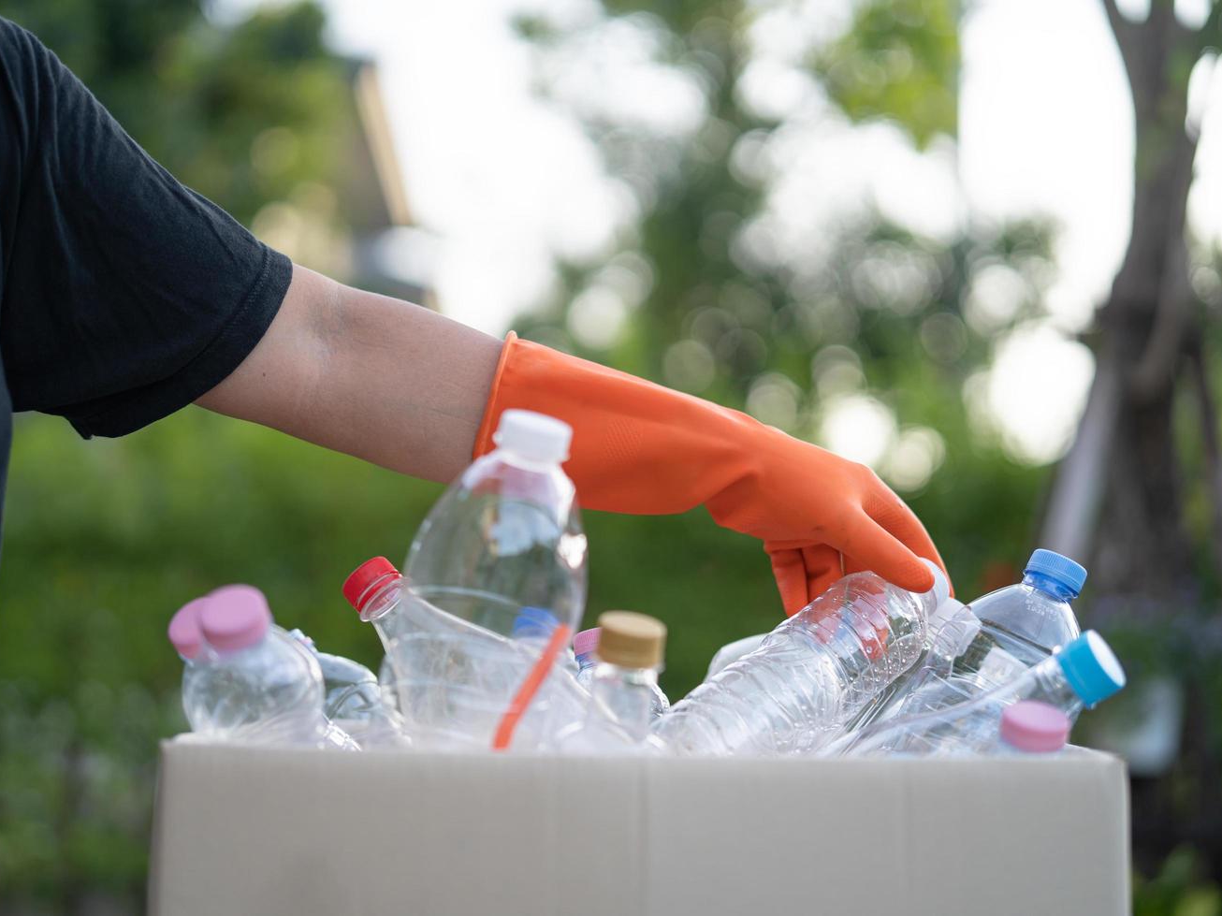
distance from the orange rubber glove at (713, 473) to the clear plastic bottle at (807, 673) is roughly 115 mm
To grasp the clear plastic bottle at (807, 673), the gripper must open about 59 mm.
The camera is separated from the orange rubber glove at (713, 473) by 952 mm.
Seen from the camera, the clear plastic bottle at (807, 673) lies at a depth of 986 mm.
